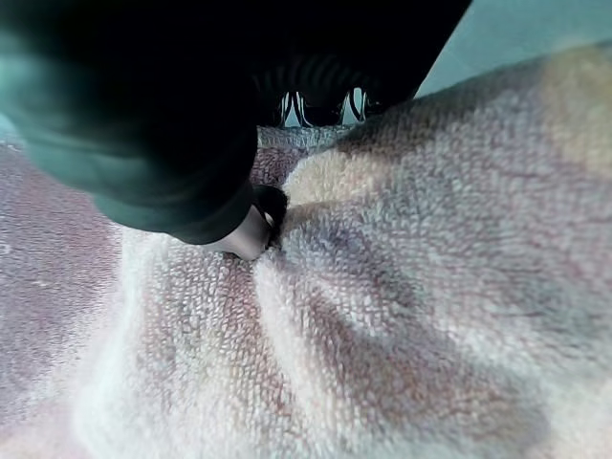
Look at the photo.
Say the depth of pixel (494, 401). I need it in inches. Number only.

3

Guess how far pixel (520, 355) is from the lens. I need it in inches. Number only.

3

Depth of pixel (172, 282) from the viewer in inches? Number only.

4

